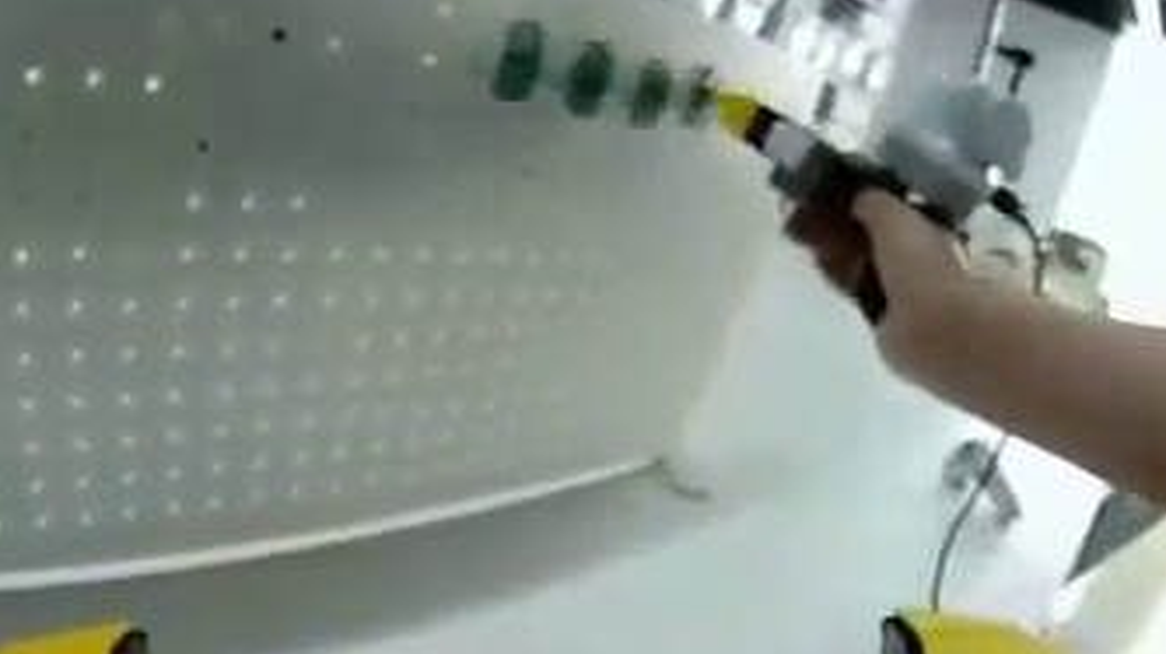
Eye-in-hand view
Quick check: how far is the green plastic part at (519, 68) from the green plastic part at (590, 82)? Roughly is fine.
It comes to 0.05 meters.
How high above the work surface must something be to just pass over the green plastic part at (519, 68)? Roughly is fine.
Its top is 0.33 meters up.
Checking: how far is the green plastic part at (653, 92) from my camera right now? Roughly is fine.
About 0.44 meters.
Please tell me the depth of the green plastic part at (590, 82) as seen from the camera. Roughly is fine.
It's about 0.40 meters away.
